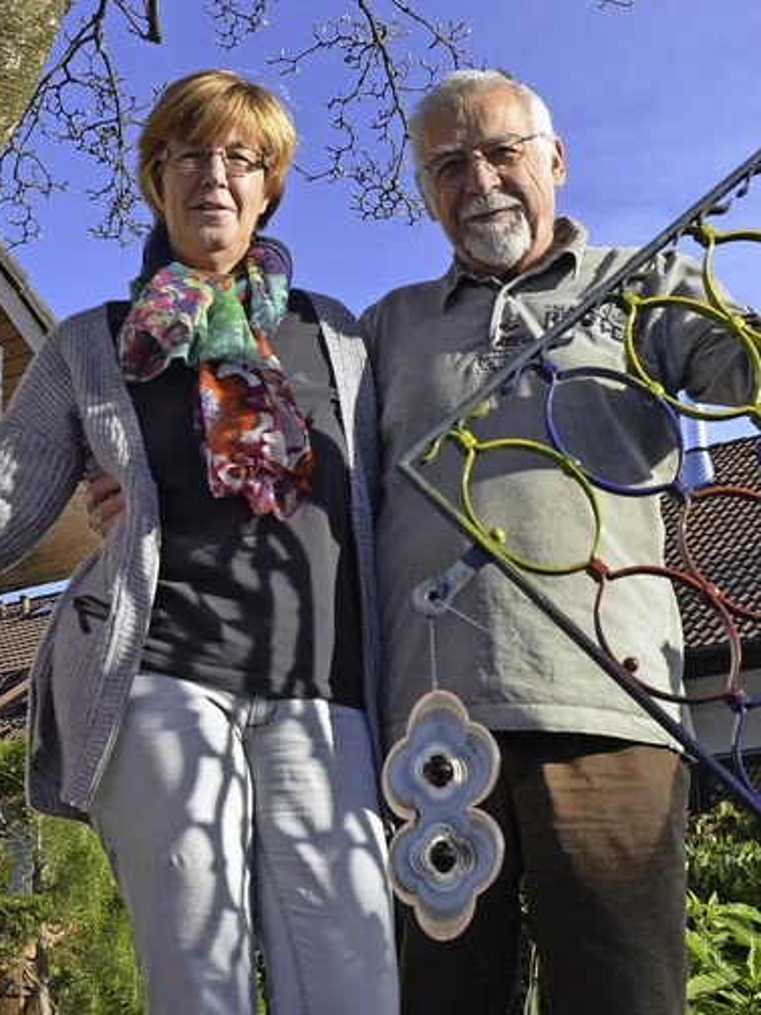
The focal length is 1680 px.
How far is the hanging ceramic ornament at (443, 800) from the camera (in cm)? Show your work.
Opposite edges: (436, 690), (448, 941)
Actual span ≈ 32.7 cm
Span in the image = √((448 − 436)² + (941 − 690)²) = 251 px
Distance = focal length × actual span / span in the image = 1680 × 32.7 / 251 = 218.9 cm
